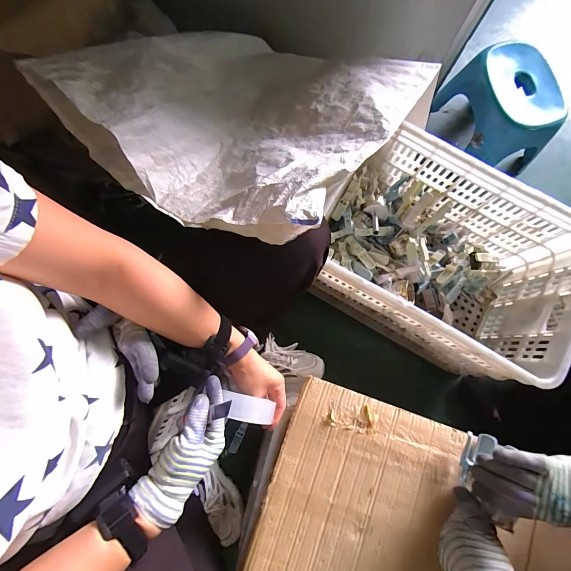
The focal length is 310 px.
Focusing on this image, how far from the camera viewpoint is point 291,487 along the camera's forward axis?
1.603ft

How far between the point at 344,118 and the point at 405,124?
0.182 meters

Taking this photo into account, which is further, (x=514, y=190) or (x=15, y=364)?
(x=514, y=190)

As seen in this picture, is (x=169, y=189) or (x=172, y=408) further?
(x=172, y=408)

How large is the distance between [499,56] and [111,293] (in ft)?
3.339

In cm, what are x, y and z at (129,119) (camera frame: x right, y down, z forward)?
(-22.2, -23.6, 44.8)

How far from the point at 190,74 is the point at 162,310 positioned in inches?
18.72

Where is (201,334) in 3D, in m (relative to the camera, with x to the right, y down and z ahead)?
(-0.108, 0.063, 0.402)

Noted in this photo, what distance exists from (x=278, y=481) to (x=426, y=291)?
0.570 m

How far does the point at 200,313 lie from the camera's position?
398 mm

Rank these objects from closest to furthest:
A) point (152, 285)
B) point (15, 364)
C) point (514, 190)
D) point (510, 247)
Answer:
point (15, 364), point (152, 285), point (514, 190), point (510, 247)

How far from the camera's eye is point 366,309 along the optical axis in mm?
745

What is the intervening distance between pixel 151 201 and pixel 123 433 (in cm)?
32.3

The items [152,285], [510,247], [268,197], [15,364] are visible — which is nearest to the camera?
[15,364]

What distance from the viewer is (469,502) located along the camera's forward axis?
431 mm

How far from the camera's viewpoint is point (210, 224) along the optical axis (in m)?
0.440

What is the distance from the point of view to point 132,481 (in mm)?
384

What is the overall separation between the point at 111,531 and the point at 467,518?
45.3 centimetres

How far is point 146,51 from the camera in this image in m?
0.521

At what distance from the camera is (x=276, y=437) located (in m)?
0.509

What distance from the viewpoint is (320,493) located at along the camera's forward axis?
1.601ft

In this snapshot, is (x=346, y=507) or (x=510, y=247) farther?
(x=510, y=247)

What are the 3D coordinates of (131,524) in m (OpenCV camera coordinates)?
(-0.167, 0.259, 0.336)
